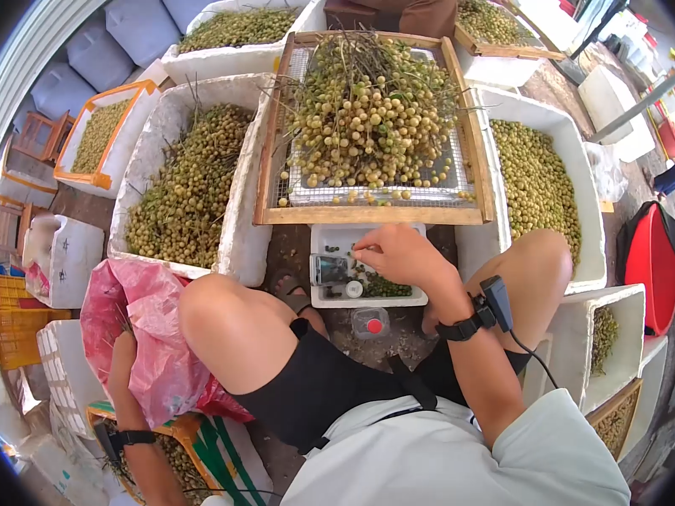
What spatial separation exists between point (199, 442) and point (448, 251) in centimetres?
89.8

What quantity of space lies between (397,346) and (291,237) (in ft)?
1.554

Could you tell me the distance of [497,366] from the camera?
0.848 feet

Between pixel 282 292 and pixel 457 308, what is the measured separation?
550mm

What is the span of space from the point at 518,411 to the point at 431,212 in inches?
14.75

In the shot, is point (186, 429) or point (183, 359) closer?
point (183, 359)

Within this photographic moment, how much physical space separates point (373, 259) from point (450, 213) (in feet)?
0.693

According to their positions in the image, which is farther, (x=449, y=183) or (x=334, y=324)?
(x=334, y=324)

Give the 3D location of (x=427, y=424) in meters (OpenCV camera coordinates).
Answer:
(0.116, 0.224, 0.269)

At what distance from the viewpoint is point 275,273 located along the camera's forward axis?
2.534ft

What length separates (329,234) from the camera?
2.586 ft

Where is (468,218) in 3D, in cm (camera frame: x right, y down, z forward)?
(25.2, -6.6, 45.0)

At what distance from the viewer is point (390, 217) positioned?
1.498 ft

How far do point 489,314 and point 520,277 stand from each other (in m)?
0.092

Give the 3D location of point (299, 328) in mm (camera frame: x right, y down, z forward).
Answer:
(-61, 122, 403)

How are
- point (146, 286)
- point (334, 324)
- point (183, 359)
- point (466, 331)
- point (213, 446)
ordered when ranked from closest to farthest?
1. point (466, 331)
2. point (183, 359)
3. point (146, 286)
4. point (213, 446)
5. point (334, 324)

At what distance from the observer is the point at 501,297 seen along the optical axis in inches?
10.35

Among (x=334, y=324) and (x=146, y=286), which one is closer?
(x=146, y=286)

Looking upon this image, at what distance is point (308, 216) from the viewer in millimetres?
457

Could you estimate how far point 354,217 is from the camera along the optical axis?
45.9 cm

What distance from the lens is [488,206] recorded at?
0.446 metres

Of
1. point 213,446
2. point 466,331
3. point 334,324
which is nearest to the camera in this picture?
point 466,331

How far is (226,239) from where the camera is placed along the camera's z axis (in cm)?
50.0
